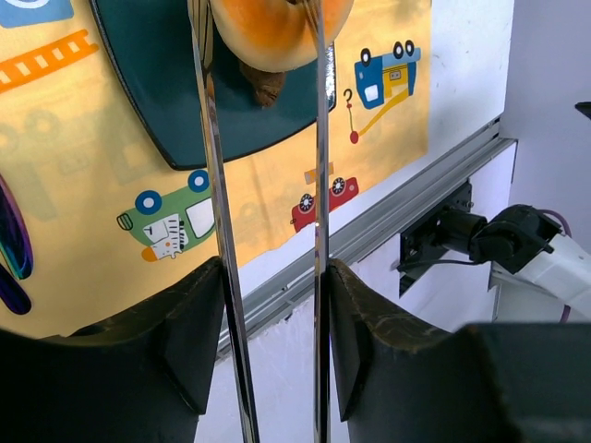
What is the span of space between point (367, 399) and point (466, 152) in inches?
24.41

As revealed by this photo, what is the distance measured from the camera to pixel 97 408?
58 mm

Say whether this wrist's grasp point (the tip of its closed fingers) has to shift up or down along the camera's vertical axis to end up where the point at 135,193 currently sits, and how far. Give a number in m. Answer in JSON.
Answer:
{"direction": "up", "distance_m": 0.039}

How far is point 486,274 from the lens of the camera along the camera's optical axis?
2.709ft

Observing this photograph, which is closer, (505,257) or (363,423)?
(363,423)

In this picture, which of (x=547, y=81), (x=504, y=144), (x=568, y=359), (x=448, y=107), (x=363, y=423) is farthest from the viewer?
(x=504, y=144)

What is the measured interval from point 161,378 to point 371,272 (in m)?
0.433

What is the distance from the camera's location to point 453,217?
21.62 inches

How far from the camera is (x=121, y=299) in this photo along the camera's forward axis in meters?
0.270

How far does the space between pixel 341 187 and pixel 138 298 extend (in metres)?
0.234

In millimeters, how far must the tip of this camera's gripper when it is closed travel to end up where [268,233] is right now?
199

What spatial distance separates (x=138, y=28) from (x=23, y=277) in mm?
167

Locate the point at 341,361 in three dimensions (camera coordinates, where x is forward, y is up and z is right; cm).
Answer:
(10.8, -4.1, 1.6)

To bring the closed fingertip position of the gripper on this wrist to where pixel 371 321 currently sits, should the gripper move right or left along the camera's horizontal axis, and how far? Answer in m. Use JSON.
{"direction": "right", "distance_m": 0.024}

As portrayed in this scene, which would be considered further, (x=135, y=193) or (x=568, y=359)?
(x=135, y=193)

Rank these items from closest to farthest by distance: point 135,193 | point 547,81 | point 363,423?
1. point 363,423
2. point 135,193
3. point 547,81

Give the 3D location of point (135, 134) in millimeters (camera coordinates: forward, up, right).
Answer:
(243, 61, -103)

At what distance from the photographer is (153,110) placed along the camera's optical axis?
226mm

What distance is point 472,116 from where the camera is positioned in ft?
1.850

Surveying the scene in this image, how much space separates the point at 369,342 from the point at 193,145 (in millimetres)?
211

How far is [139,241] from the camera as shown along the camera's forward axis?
0.267 meters

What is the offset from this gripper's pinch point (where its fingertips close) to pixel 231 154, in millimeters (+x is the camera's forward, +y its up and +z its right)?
(123, 70, -38)

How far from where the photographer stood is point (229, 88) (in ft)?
0.856

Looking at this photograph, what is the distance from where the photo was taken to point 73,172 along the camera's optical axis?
22.5cm

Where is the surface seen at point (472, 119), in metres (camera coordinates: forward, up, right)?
(0.567, 0.166, 0.290)

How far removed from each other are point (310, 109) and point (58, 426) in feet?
0.985

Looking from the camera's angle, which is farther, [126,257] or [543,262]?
[543,262]
